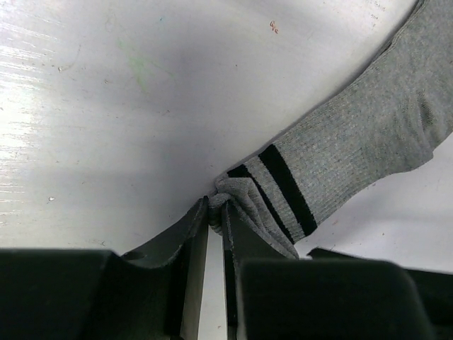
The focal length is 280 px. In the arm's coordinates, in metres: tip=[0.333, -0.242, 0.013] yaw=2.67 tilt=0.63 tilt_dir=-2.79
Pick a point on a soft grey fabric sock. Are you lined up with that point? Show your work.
Soft grey fabric sock: pixel (381, 129)
Where the gripper would land if lowered vertically: (214, 204)
Error right in the image ≈ 0.112 m
Error up in the image ≈ 0.030 m
Image right, in the arm's axes = (cos(yaw), sin(yaw)) = (cos(2.67), sin(2.67)) = (-0.891, 0.454)
Image up, in the arm's axes = (-sin(yaw), cos(yaw)) = (-0.454, -0.891)
Move = error right × image right + error up × image up = 0.112 × (-0.891, 0.454) + 0.030 × (-0.454, -0.891) = (-0.113, 0.024) m
Target = tip + move = (0.333, -0.242) + (-0.113, 0.024) = (0.220, -0.218) m
Length of the move = √((-0.113)² + 0.024²) = 0.116 m
Lined up (within 0.02 m)? 0.116 ≥ 0.02, so no
